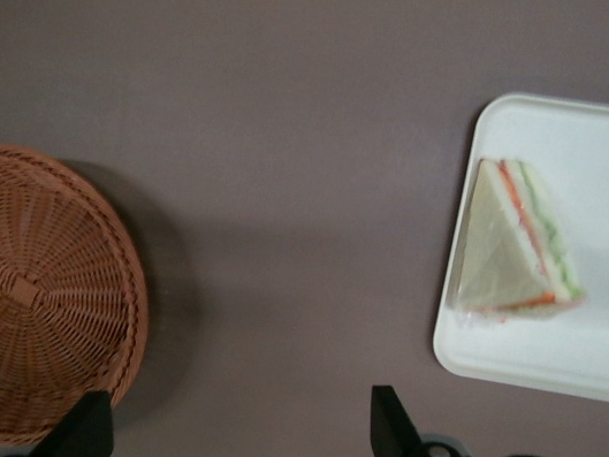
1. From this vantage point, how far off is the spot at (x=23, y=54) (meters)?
0.448
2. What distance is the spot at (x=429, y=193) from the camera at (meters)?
0.425
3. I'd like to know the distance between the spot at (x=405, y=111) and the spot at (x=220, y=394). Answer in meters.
0.340
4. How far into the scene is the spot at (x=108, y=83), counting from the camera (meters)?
0.443
